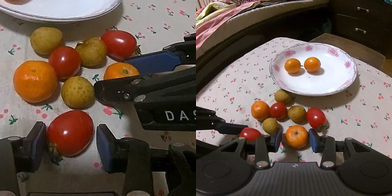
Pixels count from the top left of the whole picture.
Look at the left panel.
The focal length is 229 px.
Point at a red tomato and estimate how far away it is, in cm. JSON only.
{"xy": [70, 136], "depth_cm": 14.1}
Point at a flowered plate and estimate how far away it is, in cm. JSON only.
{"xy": [73, 8], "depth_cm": 25.1}
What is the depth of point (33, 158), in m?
0.105
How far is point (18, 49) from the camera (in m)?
0.210
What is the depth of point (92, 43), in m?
0.204
